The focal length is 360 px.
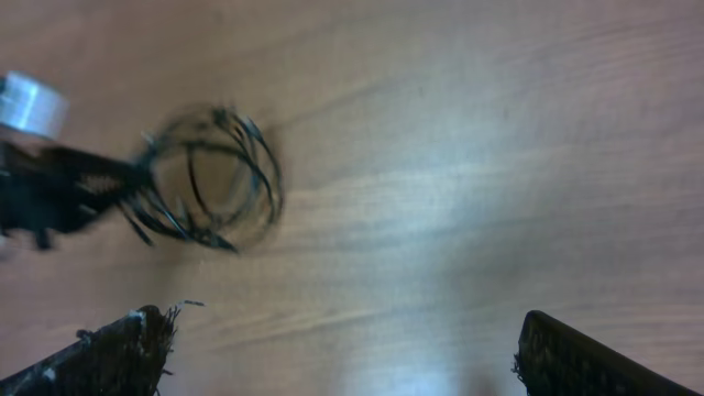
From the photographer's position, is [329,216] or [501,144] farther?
[329,216]

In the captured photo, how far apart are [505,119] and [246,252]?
377 mm

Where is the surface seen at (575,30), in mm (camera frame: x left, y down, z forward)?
(-251, -184, 390)

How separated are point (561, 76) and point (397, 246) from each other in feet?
0.88

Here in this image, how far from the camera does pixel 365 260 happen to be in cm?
45.2

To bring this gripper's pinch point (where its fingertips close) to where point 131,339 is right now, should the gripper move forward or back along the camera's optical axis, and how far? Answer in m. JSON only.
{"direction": "back", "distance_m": 0.019}

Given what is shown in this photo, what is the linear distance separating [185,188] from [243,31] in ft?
0.82

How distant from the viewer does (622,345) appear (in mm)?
368

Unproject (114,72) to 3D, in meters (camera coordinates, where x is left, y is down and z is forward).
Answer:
(0.391, -0.208, 0.591)

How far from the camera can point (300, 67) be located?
1.603ft

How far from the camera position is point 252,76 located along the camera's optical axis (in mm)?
511

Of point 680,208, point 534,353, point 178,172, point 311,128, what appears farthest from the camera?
point 178,172

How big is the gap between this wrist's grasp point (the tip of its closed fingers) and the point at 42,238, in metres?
0.29

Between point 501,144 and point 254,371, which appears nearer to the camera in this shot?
point 501,144

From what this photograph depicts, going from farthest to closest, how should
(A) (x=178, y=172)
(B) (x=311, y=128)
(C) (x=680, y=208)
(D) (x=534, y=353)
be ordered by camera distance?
(A) (x=178, y=172)
(B) (x=311, y=128)
(C) (x=680, y=208)
(D) (x=534, y=353)

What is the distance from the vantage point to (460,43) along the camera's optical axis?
0.43m

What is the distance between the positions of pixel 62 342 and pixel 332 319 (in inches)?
19.64

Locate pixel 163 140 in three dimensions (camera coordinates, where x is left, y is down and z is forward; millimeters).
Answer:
(290, -88, 555)

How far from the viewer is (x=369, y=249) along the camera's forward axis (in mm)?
451

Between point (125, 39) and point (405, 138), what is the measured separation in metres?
0.50

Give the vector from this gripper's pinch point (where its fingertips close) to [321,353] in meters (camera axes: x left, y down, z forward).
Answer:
(0.035, 0.171, 0.371)

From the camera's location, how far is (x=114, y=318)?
1.877 feet

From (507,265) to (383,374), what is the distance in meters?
0.20

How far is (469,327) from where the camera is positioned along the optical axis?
41.3 centimetres

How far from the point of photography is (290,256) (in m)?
0.48

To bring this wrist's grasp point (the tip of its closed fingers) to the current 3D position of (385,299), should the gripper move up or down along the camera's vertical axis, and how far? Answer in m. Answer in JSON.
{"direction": "down", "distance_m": 0.094}

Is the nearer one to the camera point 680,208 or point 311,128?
point 680,208
